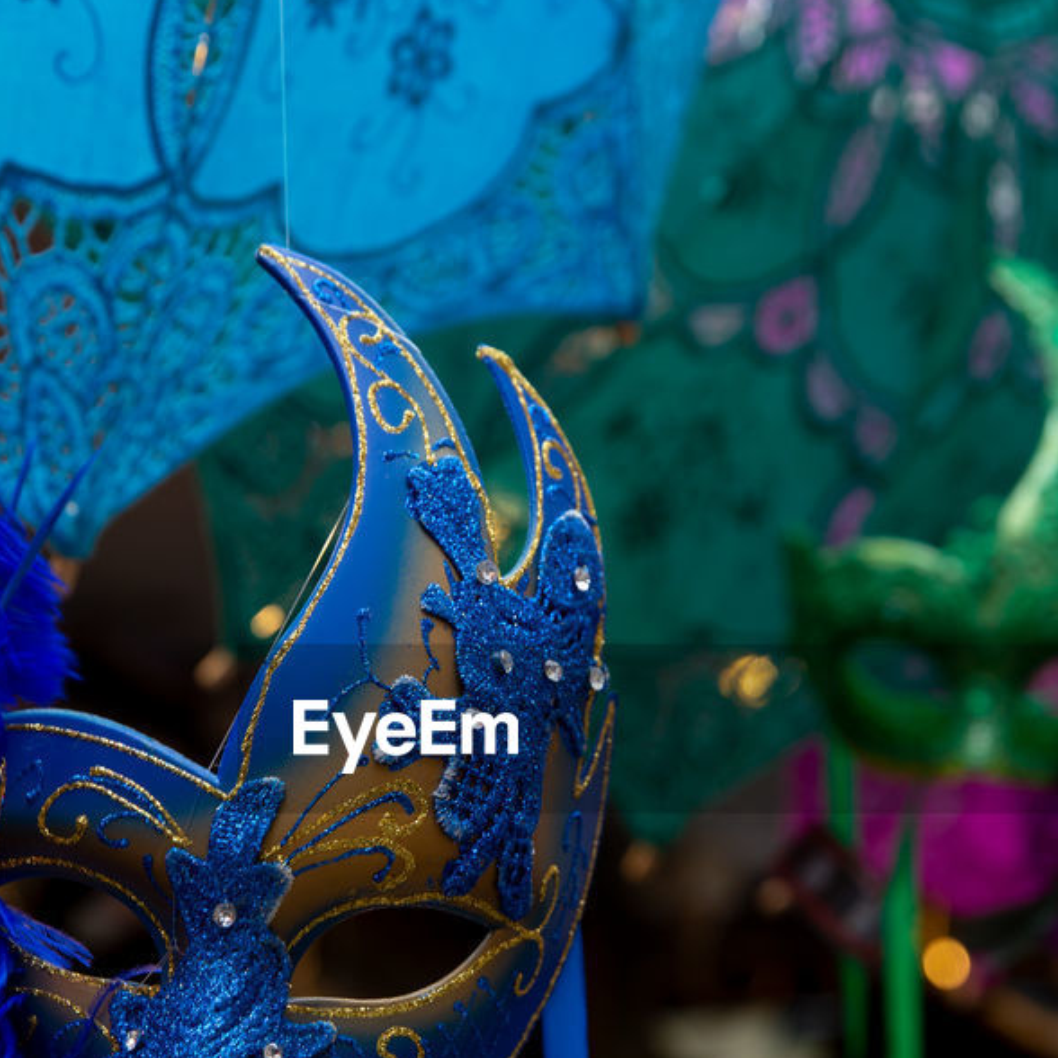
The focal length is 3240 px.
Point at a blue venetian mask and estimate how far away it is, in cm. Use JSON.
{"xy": [330, 805], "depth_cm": 83.2}
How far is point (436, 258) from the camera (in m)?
1.050
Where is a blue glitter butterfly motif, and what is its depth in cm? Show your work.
Pixel: (508, 672)
Opposite edges: (461, 463), (511, 914)
Size in the image = sqrt((511 - 461)^2 + (914 - 463)^2) = 454 px
Physical size: about 11.9 cm
Distance from the camera = focal length * physical size / size in the image = 3240 * 11.9 / 454 = 84.9 cm
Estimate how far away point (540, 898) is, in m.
0.866
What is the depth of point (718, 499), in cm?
133.7
